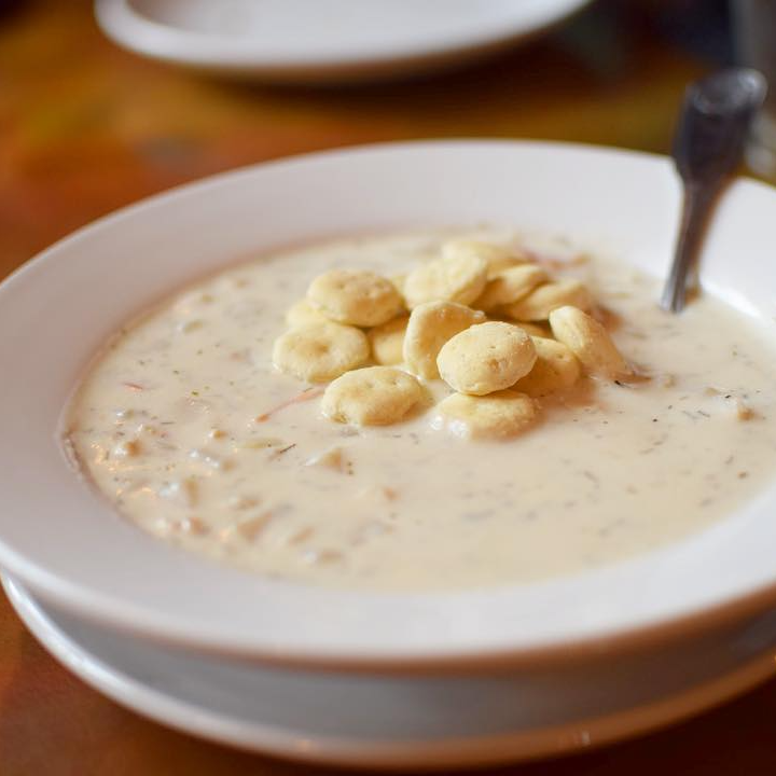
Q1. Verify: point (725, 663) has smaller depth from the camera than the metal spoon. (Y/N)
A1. Y

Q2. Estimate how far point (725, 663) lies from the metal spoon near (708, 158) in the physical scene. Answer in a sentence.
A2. The metal spoon near (708, 158) and point (725, 663) sit about 22.0 cm from each other.

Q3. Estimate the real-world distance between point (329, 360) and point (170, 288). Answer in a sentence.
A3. distance from point (329, 360) to point (170, 288) is roughly 8.0 cm

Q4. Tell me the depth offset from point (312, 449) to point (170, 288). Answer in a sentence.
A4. The difference in camera distance, point (170, 288) minus point (312, 449), is 8.5 cm.

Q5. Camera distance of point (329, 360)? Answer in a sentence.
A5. In camera coordinates, point (329, 360) has a depth of 50.9 cm.

